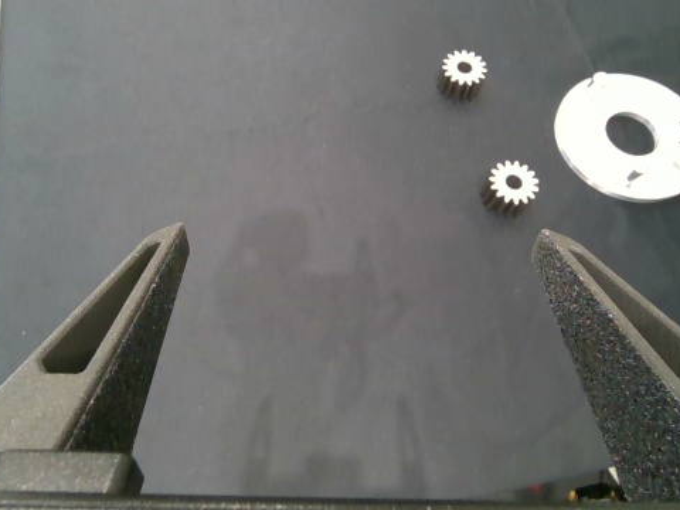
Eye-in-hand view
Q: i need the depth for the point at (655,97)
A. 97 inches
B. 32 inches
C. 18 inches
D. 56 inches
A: C
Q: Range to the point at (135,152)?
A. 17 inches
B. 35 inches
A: A
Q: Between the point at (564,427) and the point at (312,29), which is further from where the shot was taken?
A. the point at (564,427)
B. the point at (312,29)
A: B
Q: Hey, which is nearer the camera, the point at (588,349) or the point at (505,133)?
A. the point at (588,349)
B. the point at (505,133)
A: A
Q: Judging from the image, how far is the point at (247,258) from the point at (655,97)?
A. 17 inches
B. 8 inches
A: A
